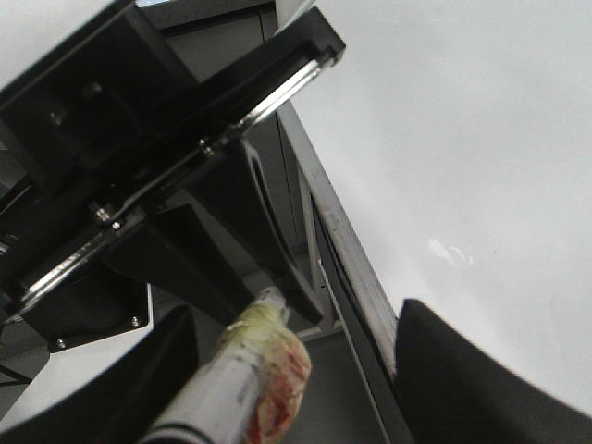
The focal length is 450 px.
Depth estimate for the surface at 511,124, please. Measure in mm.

286 mm from the camera.

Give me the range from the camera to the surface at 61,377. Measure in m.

0.423 m from the camera.

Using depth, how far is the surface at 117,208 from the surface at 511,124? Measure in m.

Around 0.243 m.

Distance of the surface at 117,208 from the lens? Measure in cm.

About 14.7 cm.

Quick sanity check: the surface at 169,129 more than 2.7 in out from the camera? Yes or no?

yes

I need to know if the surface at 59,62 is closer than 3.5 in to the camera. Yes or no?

no

